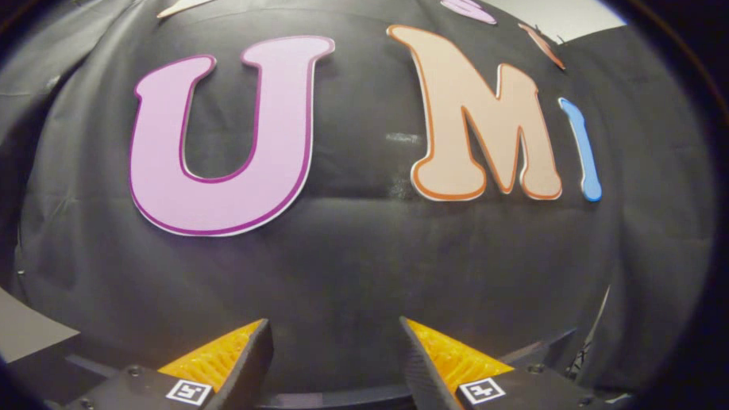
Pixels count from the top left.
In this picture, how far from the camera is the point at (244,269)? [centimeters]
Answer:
26.3
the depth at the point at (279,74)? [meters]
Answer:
0.292
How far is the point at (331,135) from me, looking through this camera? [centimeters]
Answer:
29.8
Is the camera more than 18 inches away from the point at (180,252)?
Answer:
no
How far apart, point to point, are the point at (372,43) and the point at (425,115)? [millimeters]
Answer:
165
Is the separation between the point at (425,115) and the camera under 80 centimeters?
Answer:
yes
